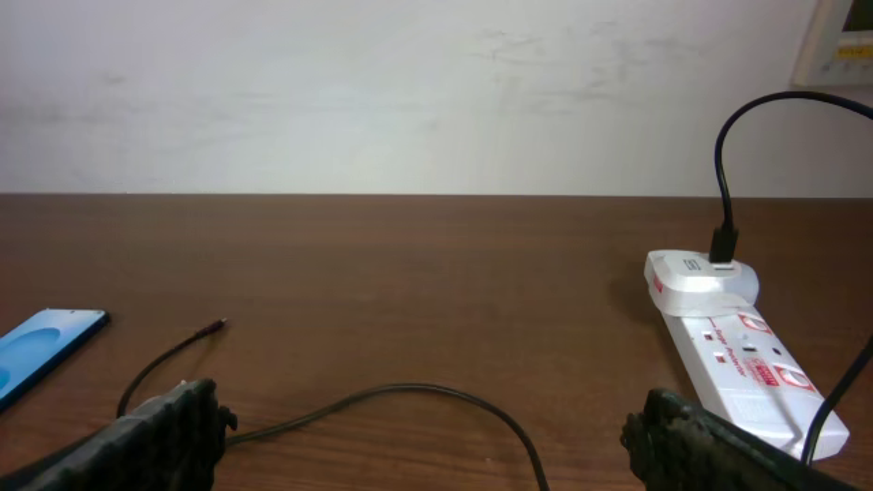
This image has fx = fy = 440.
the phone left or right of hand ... Left.
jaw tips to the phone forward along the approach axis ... 22.9 centimeters.
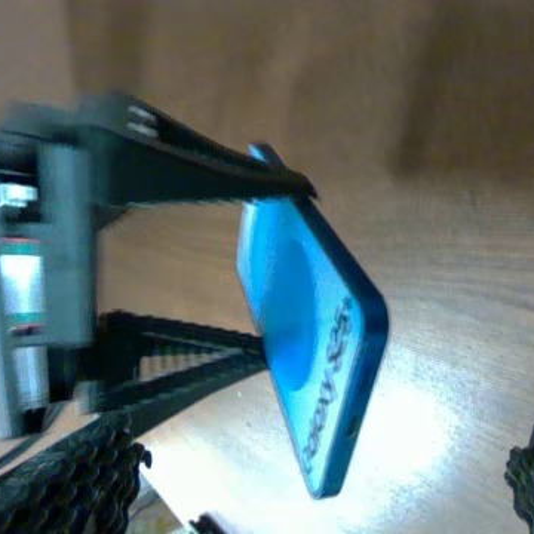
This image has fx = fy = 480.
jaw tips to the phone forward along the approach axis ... 6.3 centimeters.
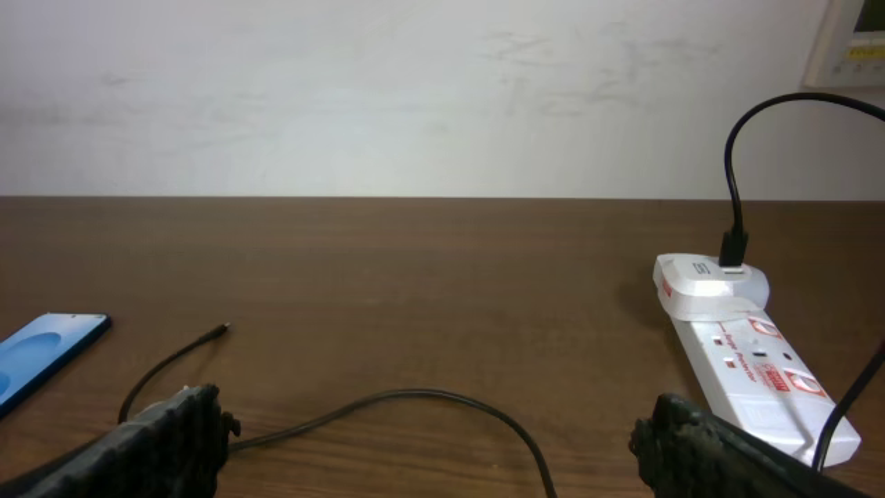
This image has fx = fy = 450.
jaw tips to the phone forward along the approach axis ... 25.1 centimeters.
